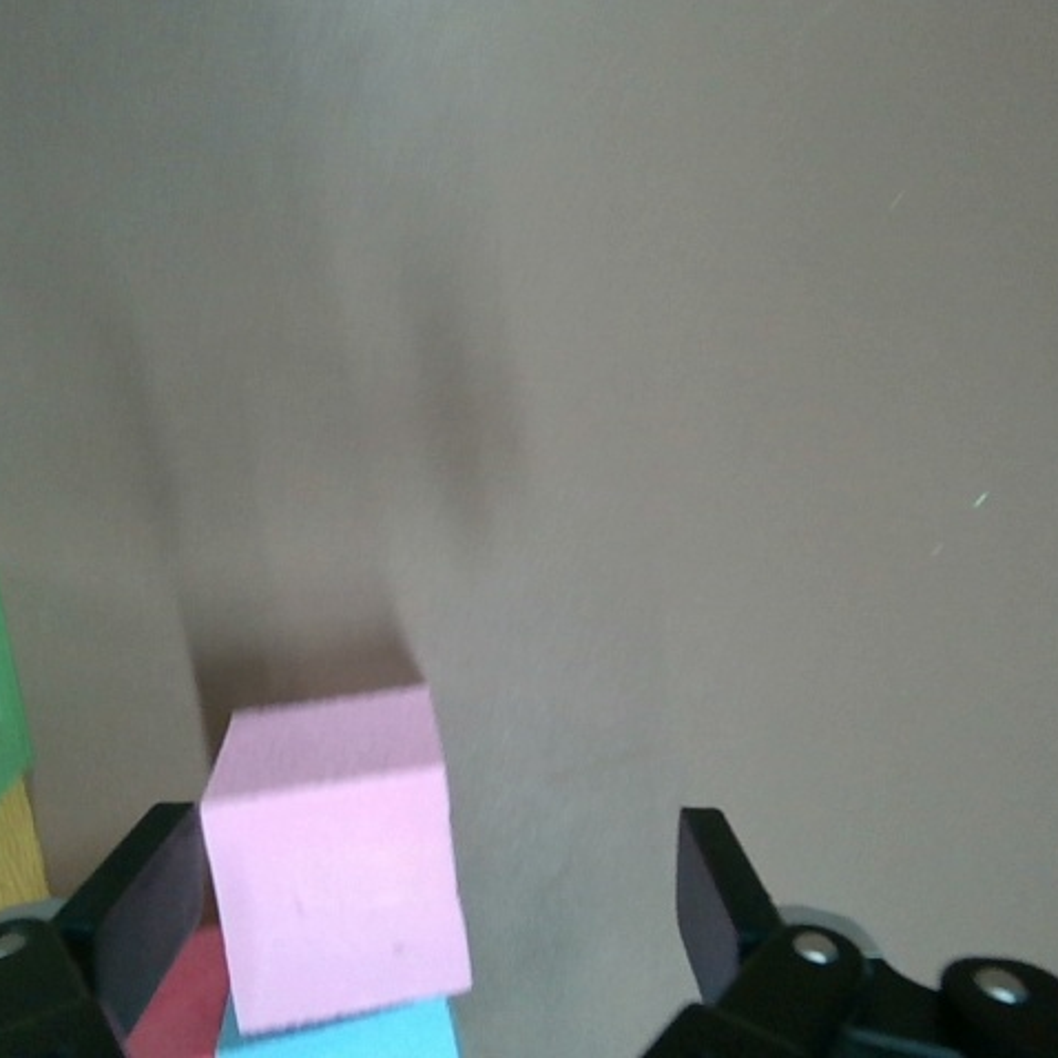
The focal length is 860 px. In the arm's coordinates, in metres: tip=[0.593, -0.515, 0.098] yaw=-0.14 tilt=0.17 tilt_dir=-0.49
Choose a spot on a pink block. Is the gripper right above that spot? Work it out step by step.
Pink block: at (324, 813)
Where the gripper would land: (424, 789)
Offset right in the image ~ -0.022 m
Offset up in the image ~ -0.003 m
Image right, in the arm's axes = (cos(yaw), sin(yaw)) = (cos(-0.14), sin(-0.14)) = (0.990, -0.140)
Image up, in the arm's axes = (-sin(yaw), cos(yaw)) = (0.140, 0.990)
Move = offset right * image right + offset up * image up = -0.022 * (0.990, -0.140) + (-0.003) * (0.140, 0.990) = (-0.022, 0.000) m
Goal = tip + move = (0.593, -0.515) + (-0.022, 0.000) = (0.571, -0.515) m
Distance to move = sqrt((-0.022)**2 + 0.000**2) = 0.022 m
Lined up (within 0.02 m)? 0.022 >= 0.02, so no
